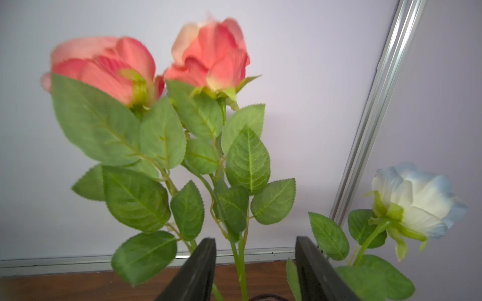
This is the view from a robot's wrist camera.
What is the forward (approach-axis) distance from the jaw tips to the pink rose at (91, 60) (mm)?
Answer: 61mm
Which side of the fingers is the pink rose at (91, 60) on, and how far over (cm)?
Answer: Left: 10cm
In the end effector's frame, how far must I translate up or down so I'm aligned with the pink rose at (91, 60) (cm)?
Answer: Up: 9cm
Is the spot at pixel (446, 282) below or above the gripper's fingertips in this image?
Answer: Below
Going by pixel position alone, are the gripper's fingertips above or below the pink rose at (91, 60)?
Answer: Below
